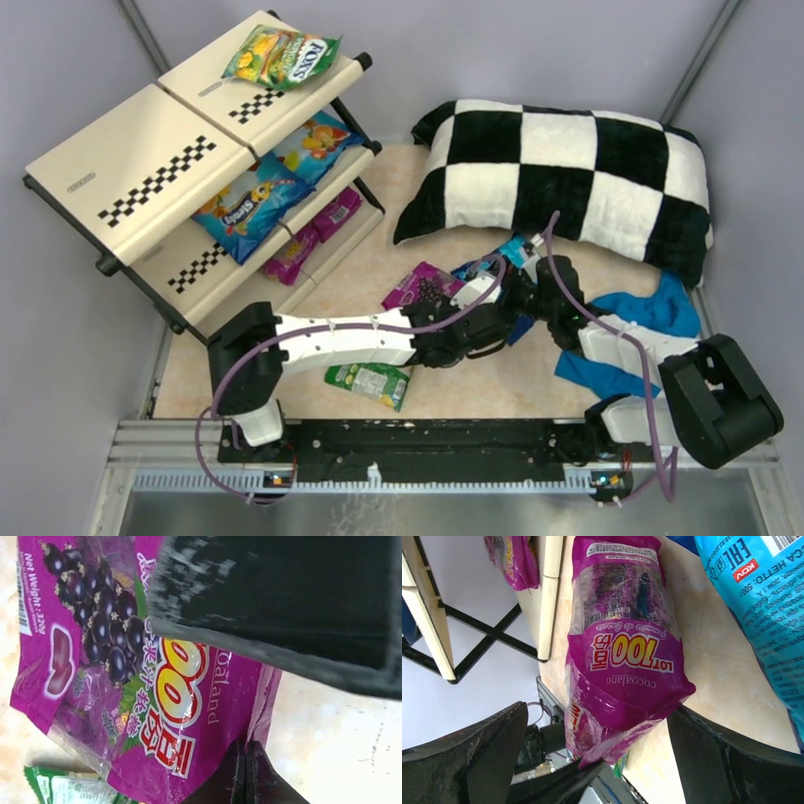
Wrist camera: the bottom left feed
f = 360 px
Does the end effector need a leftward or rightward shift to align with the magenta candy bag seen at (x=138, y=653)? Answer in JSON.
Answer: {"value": "left"}
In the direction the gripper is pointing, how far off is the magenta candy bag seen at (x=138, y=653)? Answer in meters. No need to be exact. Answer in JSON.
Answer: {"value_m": 0.03}
